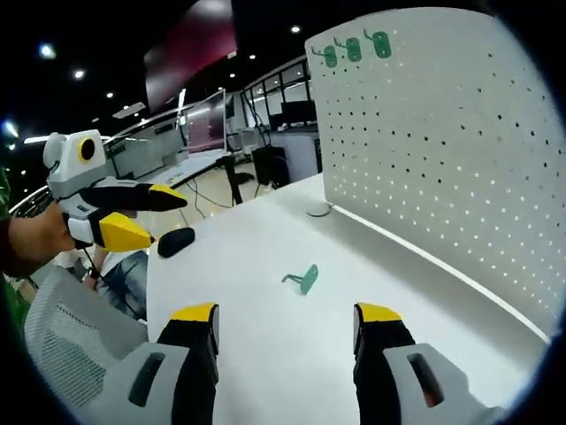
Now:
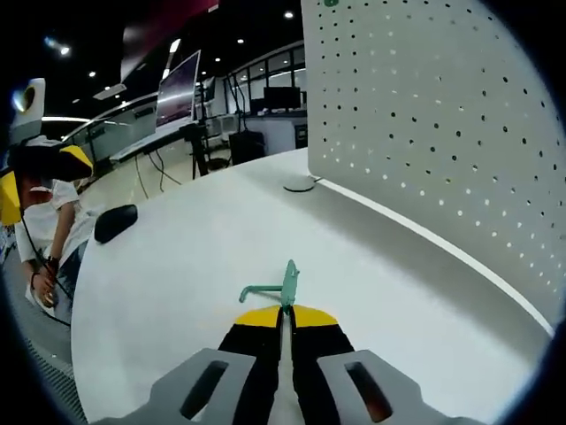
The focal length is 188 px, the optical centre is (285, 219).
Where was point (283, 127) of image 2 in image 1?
[303, 142]
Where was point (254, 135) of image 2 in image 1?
[275, 149]
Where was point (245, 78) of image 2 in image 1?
[261, 91]
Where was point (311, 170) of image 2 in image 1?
[327, 197]
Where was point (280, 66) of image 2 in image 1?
[294, 78]
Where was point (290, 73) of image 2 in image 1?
[304, 83]
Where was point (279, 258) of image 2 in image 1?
[304, 265]
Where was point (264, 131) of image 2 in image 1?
[285, 146]
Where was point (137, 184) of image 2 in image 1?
hidden
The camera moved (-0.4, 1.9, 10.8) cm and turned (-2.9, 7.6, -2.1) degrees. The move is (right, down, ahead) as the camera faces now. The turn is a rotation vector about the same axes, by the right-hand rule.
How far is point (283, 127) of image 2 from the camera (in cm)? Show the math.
In image 1: (303, 142)
Lens distortion: too large to triangulate
Depth by eye ~ 194.5 cm
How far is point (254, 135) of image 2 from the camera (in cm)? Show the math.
In image 1: (275, 149)
Lens distortion: too large to triangulate
Depth by eye ~ 224.2 cm
